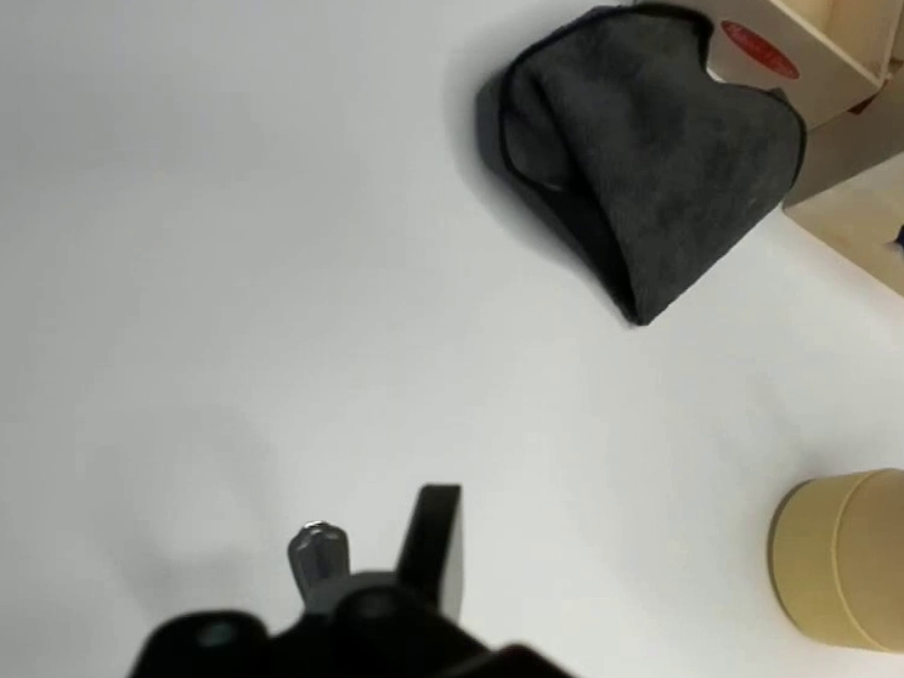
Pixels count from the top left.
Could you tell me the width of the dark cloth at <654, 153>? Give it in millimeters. 135 millimeters
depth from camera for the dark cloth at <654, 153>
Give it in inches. 16.5 inches
